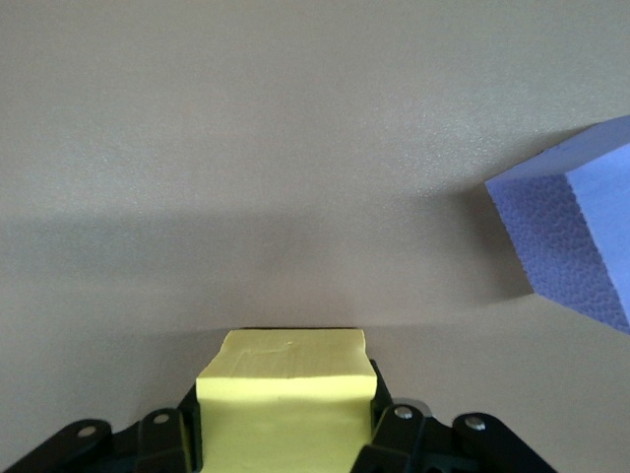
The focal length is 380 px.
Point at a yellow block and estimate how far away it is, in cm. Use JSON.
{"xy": [285, 394], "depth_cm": 12.4}
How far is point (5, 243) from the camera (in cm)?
18.3
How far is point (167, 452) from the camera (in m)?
0.090
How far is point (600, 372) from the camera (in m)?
0.184
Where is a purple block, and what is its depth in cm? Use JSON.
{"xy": [563, 201], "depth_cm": 12.4}
